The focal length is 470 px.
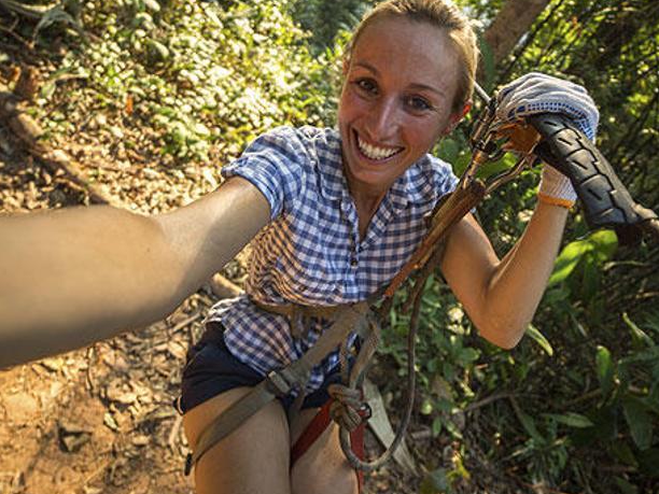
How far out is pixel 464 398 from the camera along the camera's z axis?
2841mm

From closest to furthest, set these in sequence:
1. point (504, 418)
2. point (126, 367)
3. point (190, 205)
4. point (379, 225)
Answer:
point (190, 205) < point (379, 225) < point (126, 367) < point (504, 418)

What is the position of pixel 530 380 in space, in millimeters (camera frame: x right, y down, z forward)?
(1273, 847, 2953)

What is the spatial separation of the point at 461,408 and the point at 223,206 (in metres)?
2.21

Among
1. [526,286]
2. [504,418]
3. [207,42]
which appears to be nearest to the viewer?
[526,286]

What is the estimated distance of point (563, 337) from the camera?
120 inches

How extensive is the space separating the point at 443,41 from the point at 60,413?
2241 millimetres

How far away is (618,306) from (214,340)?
115 inches

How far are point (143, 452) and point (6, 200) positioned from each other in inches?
72.3

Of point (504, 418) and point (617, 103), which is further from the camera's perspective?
point (617, 103)

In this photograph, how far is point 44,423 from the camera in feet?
6.94

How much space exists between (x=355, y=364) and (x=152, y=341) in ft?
4.89

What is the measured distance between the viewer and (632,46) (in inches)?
151

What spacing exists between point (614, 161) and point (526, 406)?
81.5 inches

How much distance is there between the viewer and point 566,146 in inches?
35.6

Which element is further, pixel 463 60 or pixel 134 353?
pixel 134 353

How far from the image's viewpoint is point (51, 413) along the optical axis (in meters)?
2.15

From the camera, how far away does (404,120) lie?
1.46 metres

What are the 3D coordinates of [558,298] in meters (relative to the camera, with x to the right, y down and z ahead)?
(1.30, 0.29, 2.64)

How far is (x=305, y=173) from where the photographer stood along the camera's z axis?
4.70 ft

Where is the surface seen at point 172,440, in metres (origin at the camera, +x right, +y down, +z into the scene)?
(-0.75, 0.93, 2.24)

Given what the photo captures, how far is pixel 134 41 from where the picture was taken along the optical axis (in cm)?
416
